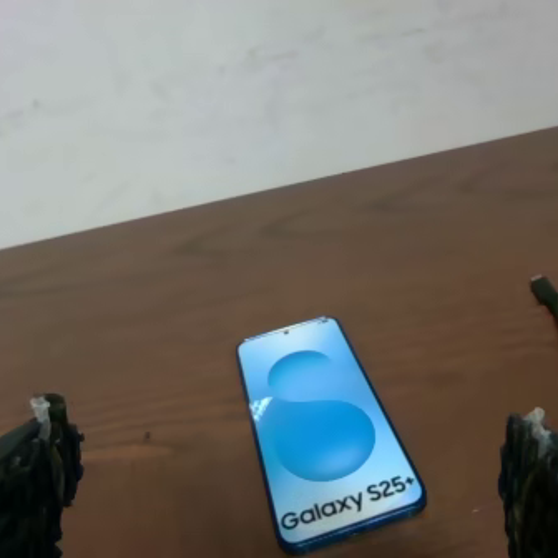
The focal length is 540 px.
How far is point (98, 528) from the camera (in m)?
0.281
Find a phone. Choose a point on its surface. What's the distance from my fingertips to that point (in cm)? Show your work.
Where the fingertips would meet: pixel (287, 450), depth ≈ 9.5 cm
Phone: pixel (342, 480), depth ≈ 27.0 cm
Ahead = object depth − fingertip depth = 27.0 − 9.5 = 17.5 cm
Right of the fingertips ≈ 2.6 cm
Down from the fingertips ≈ 7.7 cm
Total distance = √(ahead² + right² + down²) = √(17.5² + 2.6² + 7.7²) = 19.3 cm
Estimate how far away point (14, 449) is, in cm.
8.2
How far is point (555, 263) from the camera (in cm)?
41.1
